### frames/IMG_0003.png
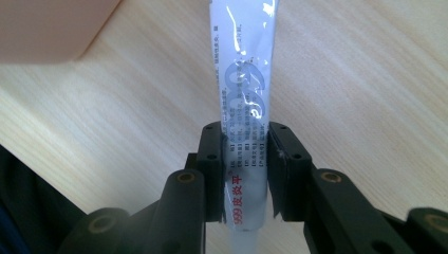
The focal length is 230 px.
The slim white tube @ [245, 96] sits 0.088 metres from the camera.
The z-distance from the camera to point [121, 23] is 0.135 metres.
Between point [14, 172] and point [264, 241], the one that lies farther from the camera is point [14, 172].
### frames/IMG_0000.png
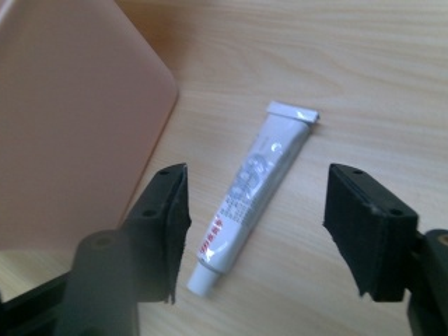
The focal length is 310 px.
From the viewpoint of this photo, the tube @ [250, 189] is 0.183 metres away.
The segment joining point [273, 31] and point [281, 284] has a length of 0.179 metres.
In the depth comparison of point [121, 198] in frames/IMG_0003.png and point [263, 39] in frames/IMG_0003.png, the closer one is point [263, 39] in frames/IMG_0003.png.
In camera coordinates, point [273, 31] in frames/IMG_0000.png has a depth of 0.228 metres.
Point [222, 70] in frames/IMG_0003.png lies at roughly 0.086 metres from the camera.
